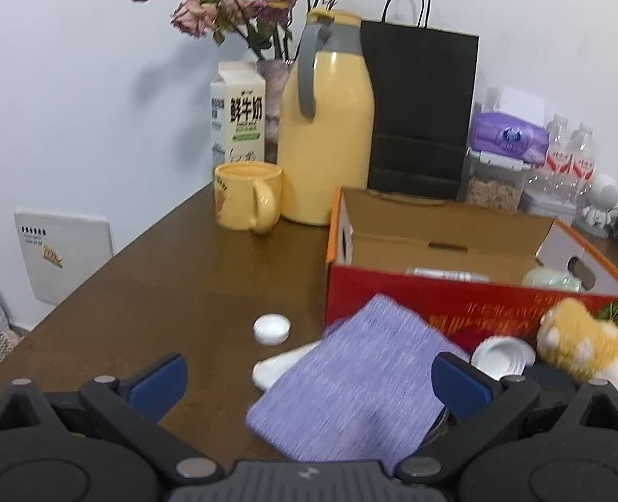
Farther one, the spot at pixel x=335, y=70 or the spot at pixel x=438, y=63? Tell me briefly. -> the spot at pixel x=438, y=63
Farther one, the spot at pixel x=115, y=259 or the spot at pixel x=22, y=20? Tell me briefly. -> the spot at pixel x=22, y=20
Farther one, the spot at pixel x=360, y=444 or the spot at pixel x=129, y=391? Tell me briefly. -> the spot at pixel x=360, y=444
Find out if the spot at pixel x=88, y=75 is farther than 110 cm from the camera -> no
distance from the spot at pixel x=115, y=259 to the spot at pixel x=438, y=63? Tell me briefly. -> It comes to 57.2 cm.
